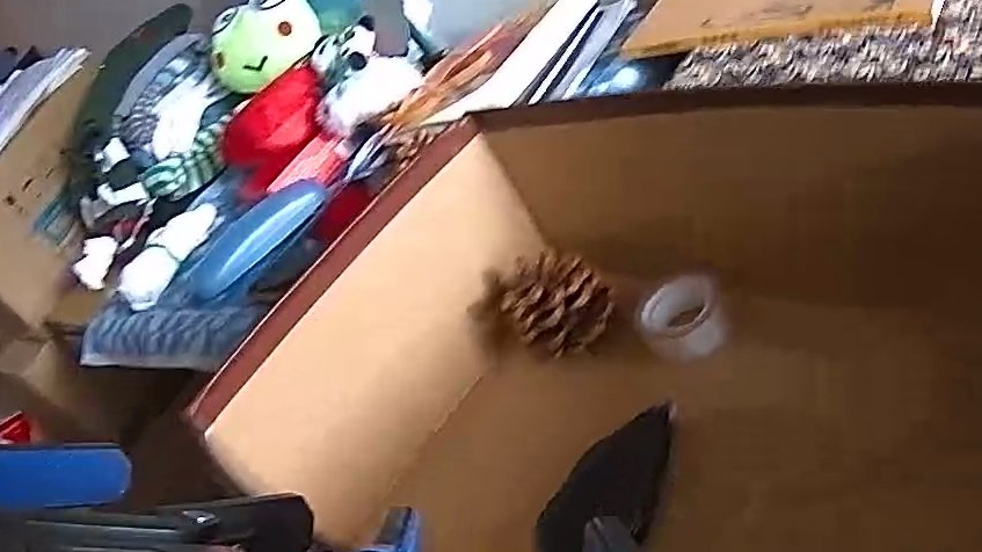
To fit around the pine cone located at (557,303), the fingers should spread 0.052m.
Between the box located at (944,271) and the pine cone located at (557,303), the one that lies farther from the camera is the pine cone.
